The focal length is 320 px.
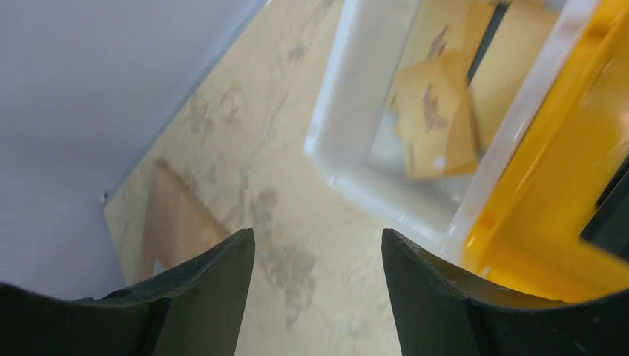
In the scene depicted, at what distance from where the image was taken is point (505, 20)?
0.648 feet

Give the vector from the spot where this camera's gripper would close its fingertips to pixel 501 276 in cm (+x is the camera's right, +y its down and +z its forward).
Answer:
(11.0, 3.0, 4.3)

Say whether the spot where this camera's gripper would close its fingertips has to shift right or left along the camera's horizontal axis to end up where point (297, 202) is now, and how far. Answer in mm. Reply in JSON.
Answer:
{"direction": "left", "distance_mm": 23}

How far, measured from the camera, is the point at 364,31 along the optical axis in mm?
196

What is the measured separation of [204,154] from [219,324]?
0.391 m

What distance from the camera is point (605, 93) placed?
17.8 centimetres

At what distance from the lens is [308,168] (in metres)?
0.335

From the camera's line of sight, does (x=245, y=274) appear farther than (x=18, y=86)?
No

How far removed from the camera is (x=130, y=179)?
24.81 inches

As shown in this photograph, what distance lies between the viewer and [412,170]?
251mm

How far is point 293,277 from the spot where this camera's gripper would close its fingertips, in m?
0.242

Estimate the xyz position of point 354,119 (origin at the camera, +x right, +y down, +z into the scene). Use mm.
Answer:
(25, -47, 237)

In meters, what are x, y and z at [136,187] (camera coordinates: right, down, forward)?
(-0.356, 0.009, 0.616)

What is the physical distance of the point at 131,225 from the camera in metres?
0.657

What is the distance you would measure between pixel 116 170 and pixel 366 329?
0.569 m

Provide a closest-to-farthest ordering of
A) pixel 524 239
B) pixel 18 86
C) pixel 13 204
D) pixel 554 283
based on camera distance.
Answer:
pixel 554 283 → pixel 524 239 → pixel 18 86 → pixel 13 204

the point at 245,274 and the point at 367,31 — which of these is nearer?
the point at 245,274

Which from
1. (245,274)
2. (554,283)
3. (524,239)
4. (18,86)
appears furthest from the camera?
(18,86)

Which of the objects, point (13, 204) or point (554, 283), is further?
point (13, 204)

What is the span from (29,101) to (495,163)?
0.479 m

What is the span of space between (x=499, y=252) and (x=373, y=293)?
133 millimetres

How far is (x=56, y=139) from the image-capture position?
0.457m

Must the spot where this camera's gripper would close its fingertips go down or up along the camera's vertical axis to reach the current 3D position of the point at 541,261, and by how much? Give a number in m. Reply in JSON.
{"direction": "down", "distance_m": 0.025}

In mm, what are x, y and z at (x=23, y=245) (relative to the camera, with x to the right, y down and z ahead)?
(-628, 134, 672)

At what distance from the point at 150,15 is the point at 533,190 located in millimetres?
363

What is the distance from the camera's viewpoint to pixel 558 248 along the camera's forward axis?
20.1 cm

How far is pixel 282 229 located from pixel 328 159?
15.9 cm
